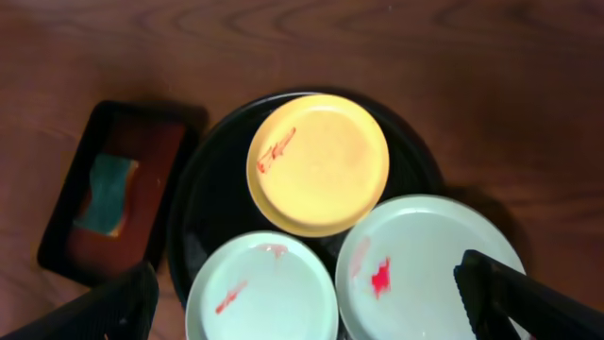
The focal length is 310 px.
width (the yellow plate):
18.8 cm
the yellow plate observed depth:
41.4 cm
